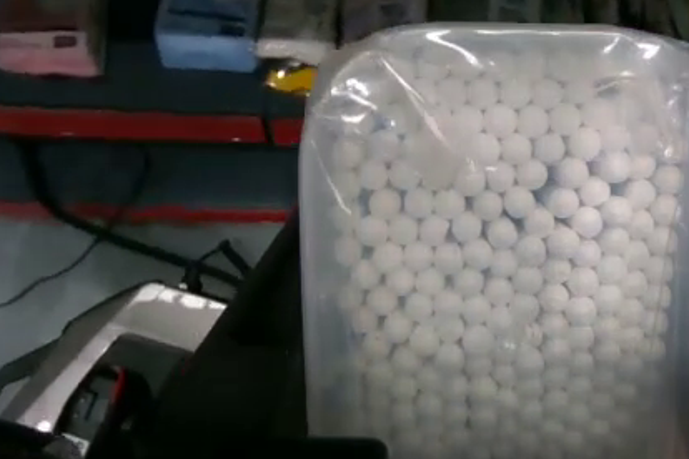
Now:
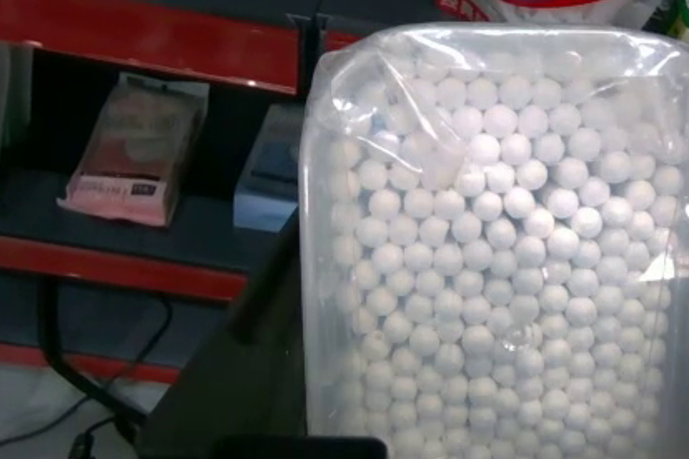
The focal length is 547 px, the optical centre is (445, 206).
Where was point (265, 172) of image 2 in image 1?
[182, 9]
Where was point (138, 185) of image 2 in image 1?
[59, 37]
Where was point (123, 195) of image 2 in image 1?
[47, 49]
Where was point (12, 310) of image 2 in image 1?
[4, 171]
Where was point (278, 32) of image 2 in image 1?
out of view
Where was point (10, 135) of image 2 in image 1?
out of view
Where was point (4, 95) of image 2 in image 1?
out of view
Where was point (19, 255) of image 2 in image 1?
out of view
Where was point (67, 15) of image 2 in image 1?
out of view
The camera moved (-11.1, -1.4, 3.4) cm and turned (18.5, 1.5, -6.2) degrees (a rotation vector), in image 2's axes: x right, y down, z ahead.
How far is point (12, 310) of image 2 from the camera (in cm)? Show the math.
Match in image 1: (4, 171)
Lens distortion: small
Corrected for the turn = (4, 171) rotated by (-18.5, -1.5, 6.2) degrees = (-32, 300)
Parallax in x = -32 − 12 = -44 px
Pixels from centre = -32 − 445 = -477 px
Depth = (focal length × move right − pixels from centre × move ahead) / parallax = (547 × (-11.1) − (-477) × 3.4) / (-44) = (-6071.7 − (-1621.8)) / (-44) = -4449.9 / (-44) = 101.1 cm
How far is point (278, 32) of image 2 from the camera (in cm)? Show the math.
Match in image 1: out of view, so can't triangulate
Estimated depth ≈ 30.5 cm
